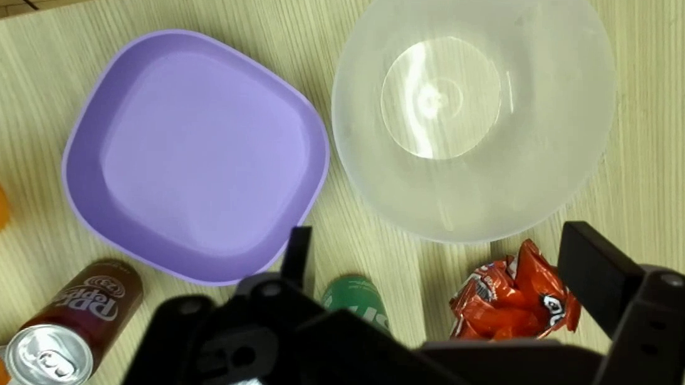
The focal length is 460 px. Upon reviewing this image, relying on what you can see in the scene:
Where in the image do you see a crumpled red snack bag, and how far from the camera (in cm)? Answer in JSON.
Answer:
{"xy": [510, 297], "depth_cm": 40.2}

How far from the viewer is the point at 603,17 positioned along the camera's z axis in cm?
38.6

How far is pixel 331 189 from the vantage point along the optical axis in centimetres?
40.2

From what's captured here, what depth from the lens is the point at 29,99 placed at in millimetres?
363

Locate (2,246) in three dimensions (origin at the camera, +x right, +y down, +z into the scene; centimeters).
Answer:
(-28.4, 4.6, 38.9)

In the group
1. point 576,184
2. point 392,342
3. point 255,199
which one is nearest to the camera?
point 392,342

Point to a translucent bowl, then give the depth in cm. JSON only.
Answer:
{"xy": [553, 102], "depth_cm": 37.8}

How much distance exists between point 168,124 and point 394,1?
8.00 inches

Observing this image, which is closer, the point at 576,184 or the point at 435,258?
the point at 576,184

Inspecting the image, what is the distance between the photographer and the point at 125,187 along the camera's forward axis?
38.4 centimetres

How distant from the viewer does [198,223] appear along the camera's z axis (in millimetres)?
397

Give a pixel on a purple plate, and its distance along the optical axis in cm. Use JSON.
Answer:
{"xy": [203, 152], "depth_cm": 38.4}

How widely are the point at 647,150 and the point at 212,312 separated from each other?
443mm

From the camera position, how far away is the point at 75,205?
355 mm

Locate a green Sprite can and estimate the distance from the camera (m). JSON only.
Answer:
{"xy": [354, 297], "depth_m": 0.380}

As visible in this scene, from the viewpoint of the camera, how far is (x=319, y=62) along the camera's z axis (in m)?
0.38

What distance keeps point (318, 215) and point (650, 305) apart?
0.32 meters

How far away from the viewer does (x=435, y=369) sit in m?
0.08

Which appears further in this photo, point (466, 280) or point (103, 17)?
point (466, 280)

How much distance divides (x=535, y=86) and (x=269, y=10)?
8.96 inches

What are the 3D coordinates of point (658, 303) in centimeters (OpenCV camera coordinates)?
(7.1, 2.5, 10.2)
